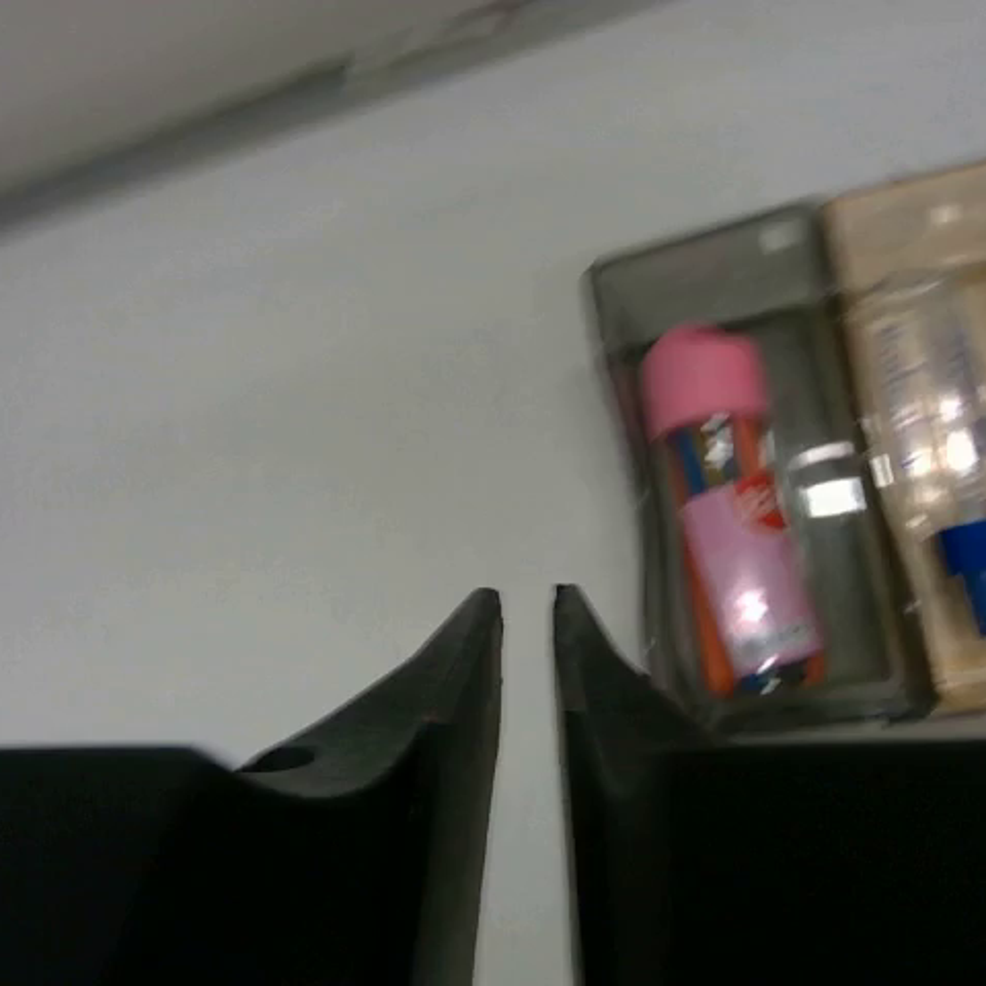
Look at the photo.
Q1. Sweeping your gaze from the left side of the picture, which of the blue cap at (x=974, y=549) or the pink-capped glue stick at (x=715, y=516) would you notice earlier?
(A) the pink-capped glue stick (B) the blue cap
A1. (A)

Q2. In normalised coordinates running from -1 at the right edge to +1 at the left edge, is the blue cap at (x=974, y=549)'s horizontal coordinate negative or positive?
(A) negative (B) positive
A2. (A)

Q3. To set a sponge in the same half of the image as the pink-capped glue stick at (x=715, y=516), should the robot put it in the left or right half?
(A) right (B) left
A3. (A)

